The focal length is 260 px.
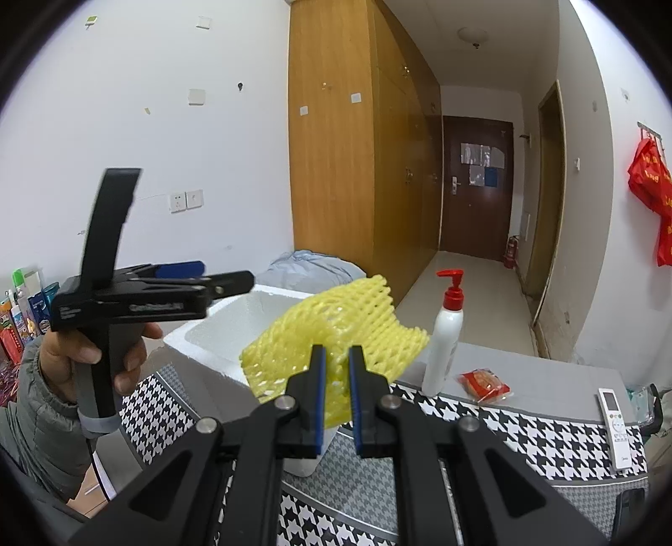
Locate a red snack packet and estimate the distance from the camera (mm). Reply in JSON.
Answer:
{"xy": [483, 384], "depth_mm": 338}

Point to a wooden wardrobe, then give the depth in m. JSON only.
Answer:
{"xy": [345, 168], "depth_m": 1.360}

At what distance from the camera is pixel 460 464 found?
0.175 feet

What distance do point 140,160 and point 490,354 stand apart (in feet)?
4.402

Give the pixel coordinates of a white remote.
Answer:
(615,420)

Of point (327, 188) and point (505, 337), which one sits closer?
point (327, 188)

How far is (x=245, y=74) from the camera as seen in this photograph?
1.019m

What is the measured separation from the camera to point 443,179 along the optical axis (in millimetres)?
3252

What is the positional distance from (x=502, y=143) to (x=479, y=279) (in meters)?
1.976

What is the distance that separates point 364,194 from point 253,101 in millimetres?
862

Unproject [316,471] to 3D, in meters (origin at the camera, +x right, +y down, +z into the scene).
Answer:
(-0.025, 0.229, 0.256)

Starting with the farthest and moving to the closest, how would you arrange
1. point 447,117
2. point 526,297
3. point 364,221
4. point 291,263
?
point 447,117 → point 526,297 → point 291,263 → point 364,221

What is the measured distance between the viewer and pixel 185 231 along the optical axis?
104.0cm

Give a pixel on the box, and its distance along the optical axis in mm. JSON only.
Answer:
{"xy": [235, 328], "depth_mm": 340}

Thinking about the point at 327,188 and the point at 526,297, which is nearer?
the point at 327,188

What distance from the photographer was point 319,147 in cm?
138.0

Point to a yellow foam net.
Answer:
(336,332)

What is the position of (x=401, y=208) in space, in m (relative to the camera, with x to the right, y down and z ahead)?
(0.476, -0.567, 1.789)

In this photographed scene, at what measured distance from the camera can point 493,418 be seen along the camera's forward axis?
0.976ft

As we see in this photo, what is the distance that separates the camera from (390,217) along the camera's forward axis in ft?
5.333

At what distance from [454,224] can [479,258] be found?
0.622 meters

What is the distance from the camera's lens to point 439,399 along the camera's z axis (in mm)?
354
